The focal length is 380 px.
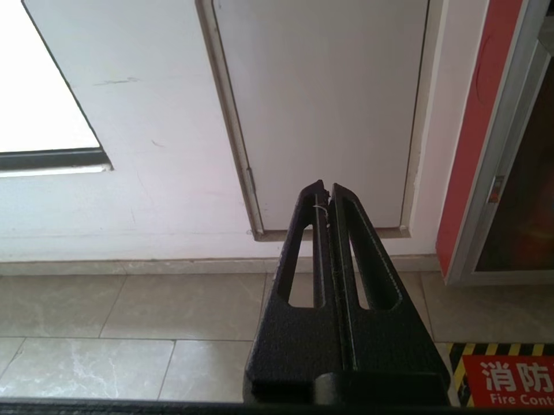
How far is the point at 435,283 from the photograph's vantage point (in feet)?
4.495

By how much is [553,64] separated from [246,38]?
0.683 metres

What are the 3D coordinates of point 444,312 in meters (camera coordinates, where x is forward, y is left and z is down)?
(1.290, -0.586, 0.366)

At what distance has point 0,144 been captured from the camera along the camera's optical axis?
1.320 meters

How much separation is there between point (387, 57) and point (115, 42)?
0.690 metres

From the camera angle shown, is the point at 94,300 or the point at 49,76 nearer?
the point at 49,76

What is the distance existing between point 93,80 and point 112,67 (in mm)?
77

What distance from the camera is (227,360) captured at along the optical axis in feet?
4.235

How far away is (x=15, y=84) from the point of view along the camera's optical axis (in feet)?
3.793

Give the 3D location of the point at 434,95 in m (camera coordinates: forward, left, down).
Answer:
(0.976, -0.416, -0.296)

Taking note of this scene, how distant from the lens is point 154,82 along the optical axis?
1.026 meters

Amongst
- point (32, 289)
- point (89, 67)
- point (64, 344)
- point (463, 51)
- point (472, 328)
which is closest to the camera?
point (463, 51)

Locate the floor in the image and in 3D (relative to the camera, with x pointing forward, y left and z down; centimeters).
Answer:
(96, 323), at (145.9, 69.0, 44.1)

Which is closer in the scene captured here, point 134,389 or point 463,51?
point 463,51

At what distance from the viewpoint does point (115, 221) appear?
141.8 centimetres

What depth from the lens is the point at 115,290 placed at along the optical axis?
1552 mm

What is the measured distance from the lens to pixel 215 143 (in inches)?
45.01

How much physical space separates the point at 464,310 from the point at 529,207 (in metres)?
0.484
